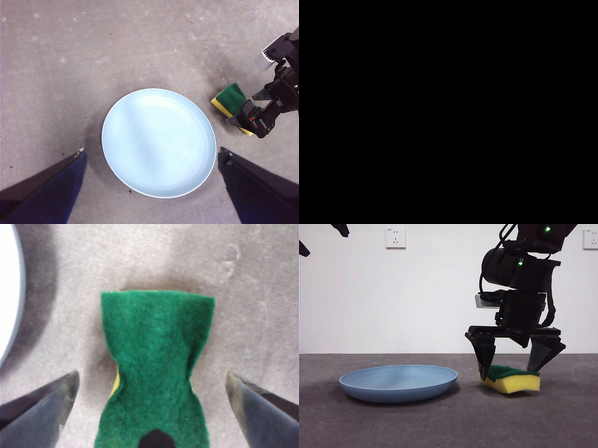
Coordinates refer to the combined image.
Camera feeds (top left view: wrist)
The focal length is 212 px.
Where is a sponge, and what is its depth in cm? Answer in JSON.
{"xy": [229, 100], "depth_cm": 43.8}
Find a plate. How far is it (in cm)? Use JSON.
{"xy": [159, 142], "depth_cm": 38.6}
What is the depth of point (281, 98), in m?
0.350
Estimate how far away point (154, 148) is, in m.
0.378
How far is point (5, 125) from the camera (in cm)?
35.2
